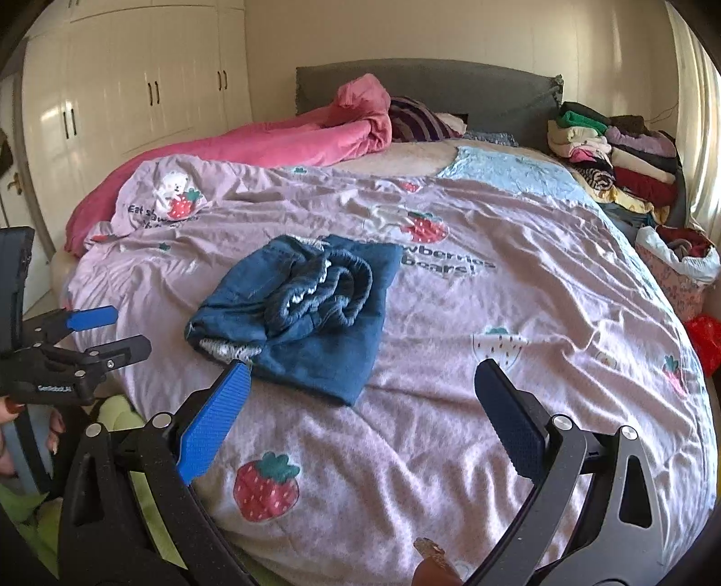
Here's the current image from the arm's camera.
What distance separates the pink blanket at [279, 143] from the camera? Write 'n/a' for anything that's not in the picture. Depth: 80.7 centimeters.
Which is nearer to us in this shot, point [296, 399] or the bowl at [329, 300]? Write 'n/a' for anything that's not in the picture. n/a
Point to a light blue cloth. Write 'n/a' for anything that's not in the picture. [515, 173]
